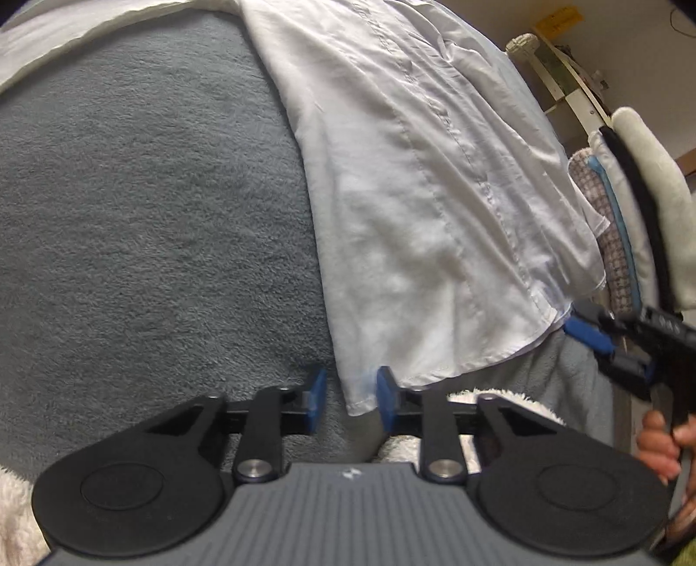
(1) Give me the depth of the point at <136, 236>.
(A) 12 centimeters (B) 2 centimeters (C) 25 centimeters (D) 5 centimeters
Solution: (A)
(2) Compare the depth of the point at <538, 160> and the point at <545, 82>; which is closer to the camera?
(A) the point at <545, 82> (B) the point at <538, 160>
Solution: (B)
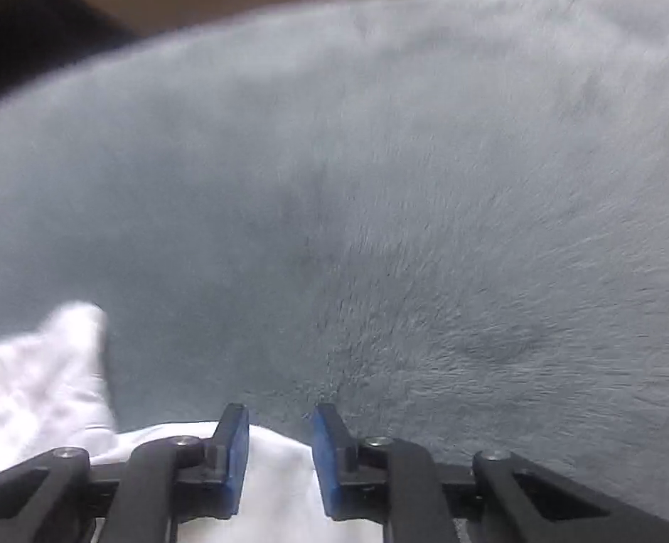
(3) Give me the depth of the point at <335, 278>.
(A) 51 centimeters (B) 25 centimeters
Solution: (B)
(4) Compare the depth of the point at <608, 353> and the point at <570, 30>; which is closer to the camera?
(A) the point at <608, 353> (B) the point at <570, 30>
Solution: (A)
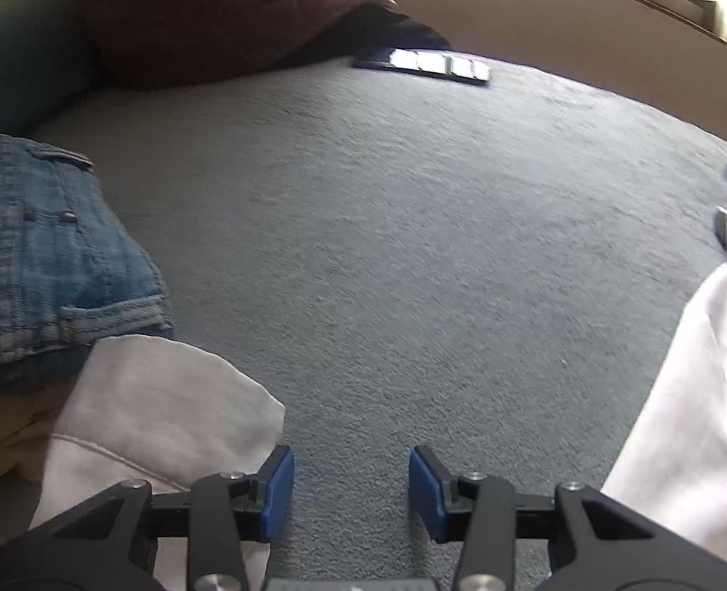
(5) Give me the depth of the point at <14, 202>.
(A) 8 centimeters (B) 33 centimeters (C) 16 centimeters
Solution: (C)
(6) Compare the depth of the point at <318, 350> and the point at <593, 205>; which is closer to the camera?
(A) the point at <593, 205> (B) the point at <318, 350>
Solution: (B)
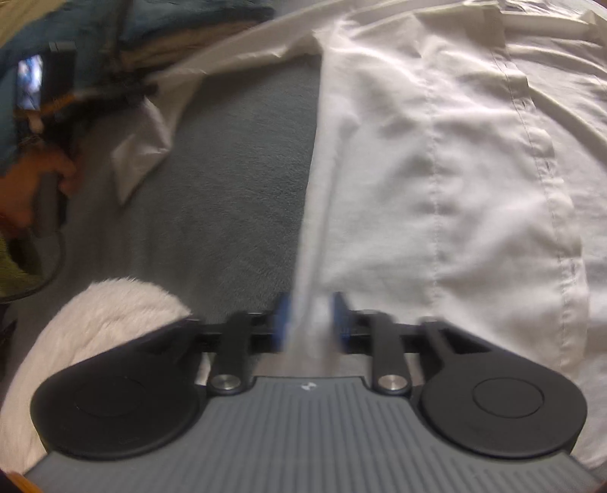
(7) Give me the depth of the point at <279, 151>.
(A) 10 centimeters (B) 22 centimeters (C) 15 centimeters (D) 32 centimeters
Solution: (B)
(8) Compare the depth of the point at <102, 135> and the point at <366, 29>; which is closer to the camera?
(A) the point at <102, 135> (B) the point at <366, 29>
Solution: (B)
